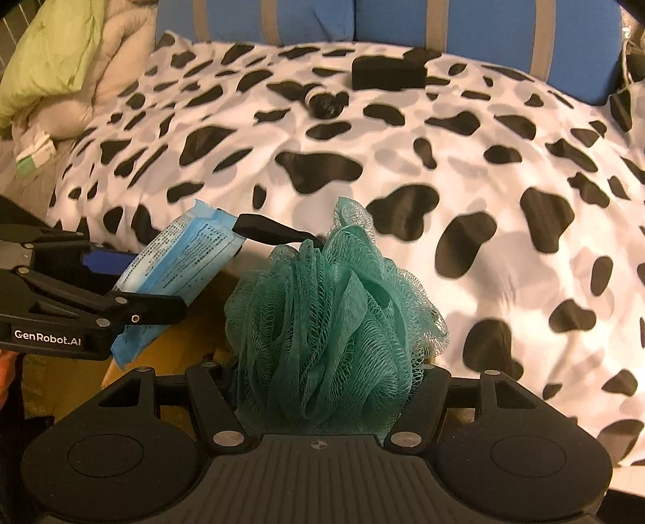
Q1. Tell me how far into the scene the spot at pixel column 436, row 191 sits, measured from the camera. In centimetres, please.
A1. 28.2 centimetres

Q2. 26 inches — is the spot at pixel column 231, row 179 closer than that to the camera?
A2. yes

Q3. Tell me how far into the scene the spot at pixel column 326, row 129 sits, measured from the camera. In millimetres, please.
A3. 370 millimetres

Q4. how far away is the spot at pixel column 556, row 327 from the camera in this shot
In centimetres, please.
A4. 20.6 centimetres

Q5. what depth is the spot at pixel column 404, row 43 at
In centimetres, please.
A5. 47.9 centimetres

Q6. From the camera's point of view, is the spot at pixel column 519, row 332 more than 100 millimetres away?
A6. yes

